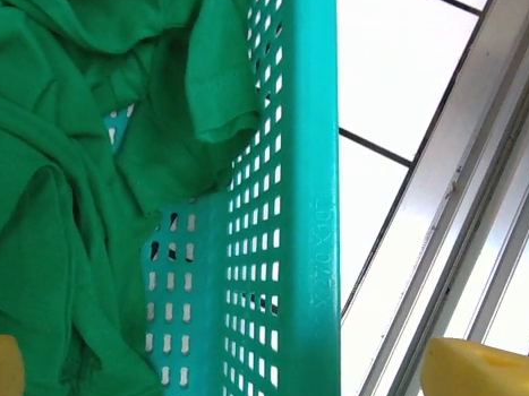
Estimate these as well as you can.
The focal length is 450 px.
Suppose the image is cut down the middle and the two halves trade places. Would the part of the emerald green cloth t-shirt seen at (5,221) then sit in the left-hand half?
No
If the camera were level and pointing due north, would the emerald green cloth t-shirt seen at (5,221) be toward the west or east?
West
